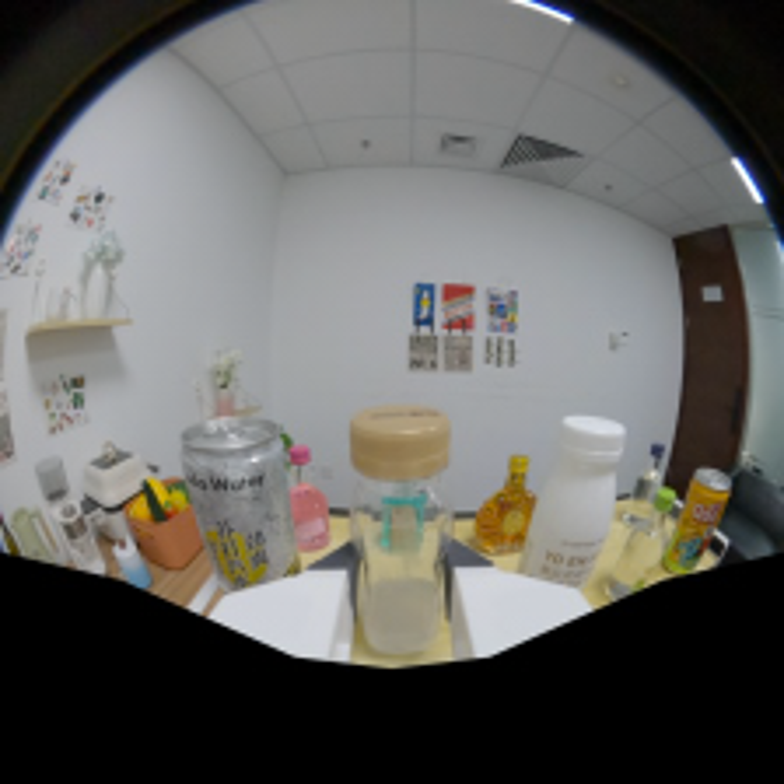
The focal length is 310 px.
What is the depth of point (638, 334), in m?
1.829
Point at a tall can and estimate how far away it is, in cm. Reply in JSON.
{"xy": [236, 470], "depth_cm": 11.5}
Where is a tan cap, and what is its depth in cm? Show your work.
Position in the image: (386, 442)
Opposite edges: (351, 442), (449, 442)
Size in the image = 449 − 351 = 98 px
Actual size ≈ 3.0 cm
Distance from the camera = focal length × actual size ÷ size in the image = 310 × 3.0 ÷ 98 = 9.5 cm
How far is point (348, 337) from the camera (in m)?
1.924
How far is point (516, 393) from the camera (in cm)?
193.7
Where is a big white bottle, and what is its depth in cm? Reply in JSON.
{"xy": [572, 516], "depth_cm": 12.9}
